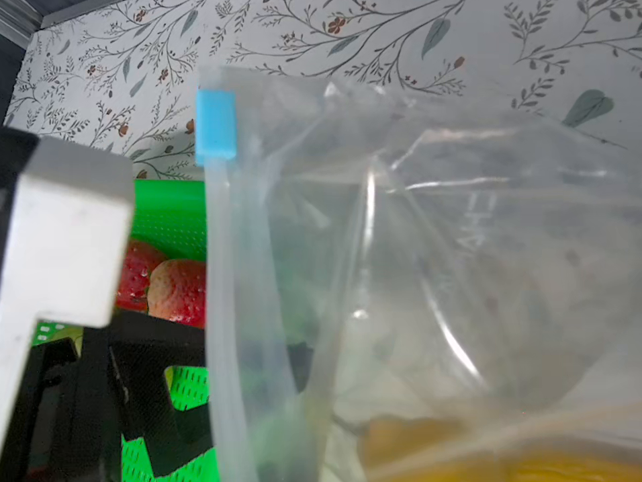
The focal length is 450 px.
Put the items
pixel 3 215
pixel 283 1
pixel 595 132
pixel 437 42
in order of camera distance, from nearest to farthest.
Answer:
pixel 3 215, pixel 595 132, pixel 437 42, pixel 283 1

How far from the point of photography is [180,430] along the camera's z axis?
0.577ft

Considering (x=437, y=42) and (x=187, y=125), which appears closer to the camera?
(x=437, y=42)

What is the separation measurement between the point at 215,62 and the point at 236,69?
0.033 metres

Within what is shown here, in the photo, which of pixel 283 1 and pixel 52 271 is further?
pixel 283 1

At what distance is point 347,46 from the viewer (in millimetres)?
383

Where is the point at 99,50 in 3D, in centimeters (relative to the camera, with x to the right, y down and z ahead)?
(-28.8, -23.1, 55.7)

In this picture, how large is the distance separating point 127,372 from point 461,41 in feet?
1.011

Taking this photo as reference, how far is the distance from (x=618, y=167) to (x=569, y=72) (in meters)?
0.068

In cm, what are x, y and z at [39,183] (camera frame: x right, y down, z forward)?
(-4.6, -0.9, 7.1)

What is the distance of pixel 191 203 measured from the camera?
0.289m

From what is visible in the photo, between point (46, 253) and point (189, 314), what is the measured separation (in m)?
0.265

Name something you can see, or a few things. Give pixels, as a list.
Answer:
- little blue slider (215, 125)
- zipper (227, 328)

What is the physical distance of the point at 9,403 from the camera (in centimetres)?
8.0

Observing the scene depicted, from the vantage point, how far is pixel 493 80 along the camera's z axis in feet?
1.052

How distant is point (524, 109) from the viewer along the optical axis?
0.307 meters

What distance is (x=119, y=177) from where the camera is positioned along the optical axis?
8.3 cm

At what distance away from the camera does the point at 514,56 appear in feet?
1.045
